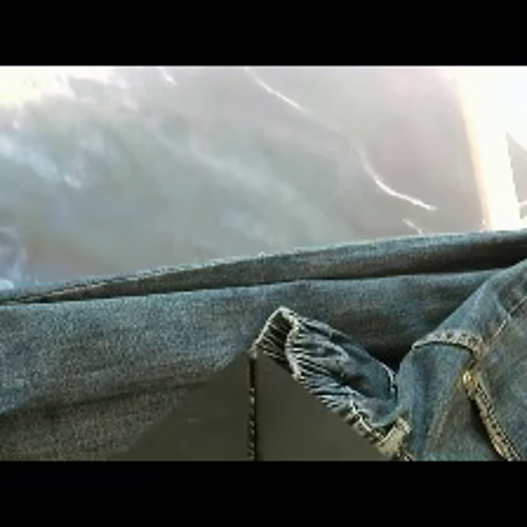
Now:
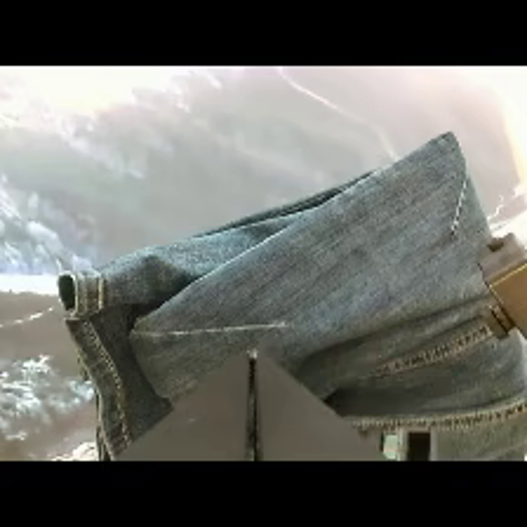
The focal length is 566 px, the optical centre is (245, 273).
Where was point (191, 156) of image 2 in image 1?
[138, 164]
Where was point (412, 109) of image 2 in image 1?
[392, 117]
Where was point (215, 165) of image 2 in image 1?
[166, 176]
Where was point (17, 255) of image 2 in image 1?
out of view
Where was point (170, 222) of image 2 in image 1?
[112, 243]
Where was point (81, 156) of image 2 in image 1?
[3, 162]
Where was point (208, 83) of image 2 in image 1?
[160, 76]
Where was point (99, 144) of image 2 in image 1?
[27, 147]
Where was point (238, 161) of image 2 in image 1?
[194, 171]
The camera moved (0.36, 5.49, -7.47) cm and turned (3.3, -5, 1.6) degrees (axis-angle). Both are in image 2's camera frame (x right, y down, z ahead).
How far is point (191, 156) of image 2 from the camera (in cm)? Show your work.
In image 1: (138, 164)
Lens distortion: small
Without the rotation = (138, 164) rotated by (-3.3, 5, -1.6) degrees = (187, 201)
Shift in y = 201 - 156 = 45 px
Pixels from centre = 201 - 273 = -72 px
Depth = (focal length × move down - pixels from centre × move ahead) / shift = (566 × 5.49 - (-72) × (-7.47)) / 45 = (3107.34 - 537.84) / 45 = 2569.5 / 45 = 57.1 cm
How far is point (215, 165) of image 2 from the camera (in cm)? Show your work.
In image 1: (166, 176)
Lens distortion: small
Without the rotation = (166, 176) rotated by (-3.3, 5, -1.6) degrees = (214, 211)
Shift in y = 211 - 165 = 46 px
Pixels from centre = 211 - 273 = -62 px
Depth = (focal length × move down - pixels from centre × move ahead) / shift = (566 × 5.49 - (-62) × (-7.47)) / 46 = (3107.34 - 463.14) / 46 = 2644.2 / 46 = 57.5 cm
